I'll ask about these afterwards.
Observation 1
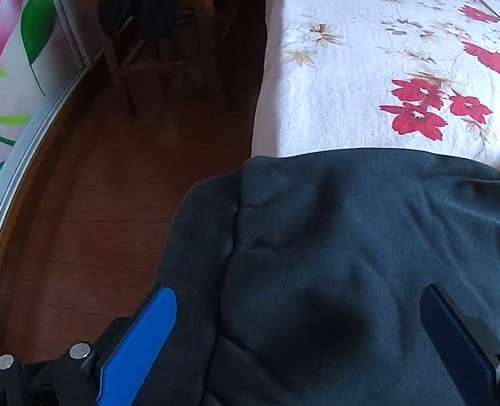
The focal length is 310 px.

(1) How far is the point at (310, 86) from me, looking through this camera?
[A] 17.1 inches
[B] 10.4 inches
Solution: [B]
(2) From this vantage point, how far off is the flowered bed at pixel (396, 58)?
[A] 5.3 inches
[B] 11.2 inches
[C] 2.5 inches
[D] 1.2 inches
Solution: [B]
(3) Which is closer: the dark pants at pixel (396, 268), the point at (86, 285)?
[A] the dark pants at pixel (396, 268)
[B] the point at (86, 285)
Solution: [A]
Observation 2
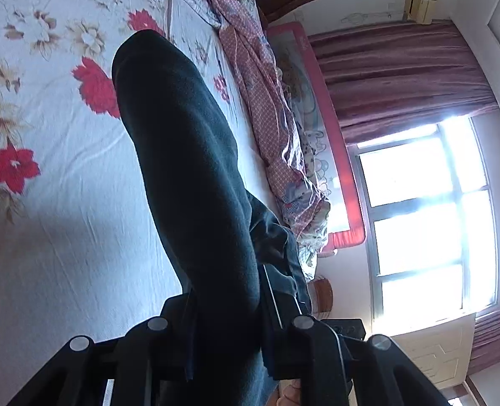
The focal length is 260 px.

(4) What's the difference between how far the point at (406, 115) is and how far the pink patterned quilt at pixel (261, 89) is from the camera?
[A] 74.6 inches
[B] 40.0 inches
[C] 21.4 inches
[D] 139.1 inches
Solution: [B]
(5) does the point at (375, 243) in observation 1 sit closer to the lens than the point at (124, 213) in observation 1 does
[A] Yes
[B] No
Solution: [A]
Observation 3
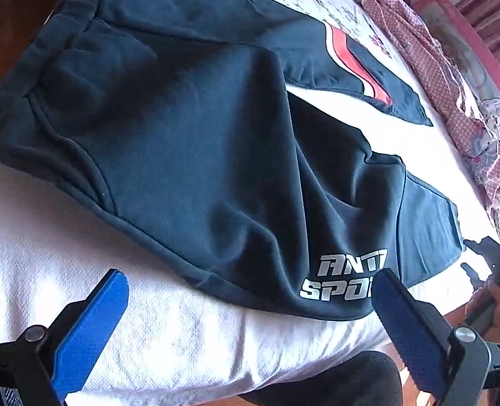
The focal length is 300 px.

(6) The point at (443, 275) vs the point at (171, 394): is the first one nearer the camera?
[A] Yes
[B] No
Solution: [B]
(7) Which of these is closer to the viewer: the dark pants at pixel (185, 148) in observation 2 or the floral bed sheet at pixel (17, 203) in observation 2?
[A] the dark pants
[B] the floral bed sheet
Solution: [A]
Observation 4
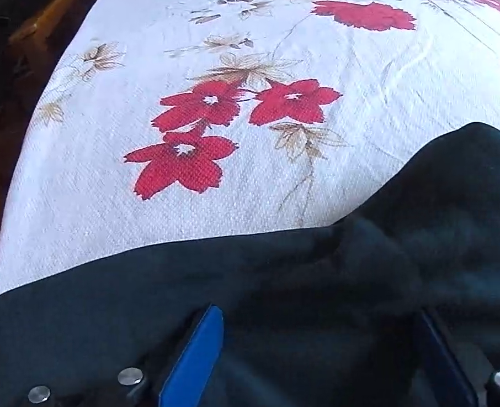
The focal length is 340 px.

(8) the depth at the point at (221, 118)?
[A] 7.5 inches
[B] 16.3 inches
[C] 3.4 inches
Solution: [A]
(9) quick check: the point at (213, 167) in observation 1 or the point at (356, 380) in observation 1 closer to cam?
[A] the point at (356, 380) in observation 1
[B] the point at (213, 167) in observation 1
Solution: [A]
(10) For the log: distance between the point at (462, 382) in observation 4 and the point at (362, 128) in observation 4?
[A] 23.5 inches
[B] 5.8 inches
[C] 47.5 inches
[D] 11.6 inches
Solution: [B]
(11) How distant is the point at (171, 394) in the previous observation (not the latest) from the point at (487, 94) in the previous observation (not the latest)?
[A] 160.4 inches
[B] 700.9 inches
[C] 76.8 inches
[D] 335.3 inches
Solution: [C]
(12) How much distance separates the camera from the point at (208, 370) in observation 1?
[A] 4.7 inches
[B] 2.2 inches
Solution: [A]
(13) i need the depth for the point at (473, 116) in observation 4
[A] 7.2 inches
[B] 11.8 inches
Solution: [A]
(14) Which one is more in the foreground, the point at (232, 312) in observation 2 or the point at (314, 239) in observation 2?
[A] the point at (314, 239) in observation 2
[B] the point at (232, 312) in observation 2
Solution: [B]
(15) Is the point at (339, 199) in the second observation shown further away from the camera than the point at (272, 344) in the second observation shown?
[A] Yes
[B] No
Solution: [A]
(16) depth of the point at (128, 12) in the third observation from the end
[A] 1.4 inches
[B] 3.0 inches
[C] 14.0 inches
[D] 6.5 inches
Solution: [C]
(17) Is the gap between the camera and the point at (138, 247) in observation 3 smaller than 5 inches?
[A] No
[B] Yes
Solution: [A]
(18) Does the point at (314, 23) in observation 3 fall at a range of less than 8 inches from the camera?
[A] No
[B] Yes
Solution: [A]
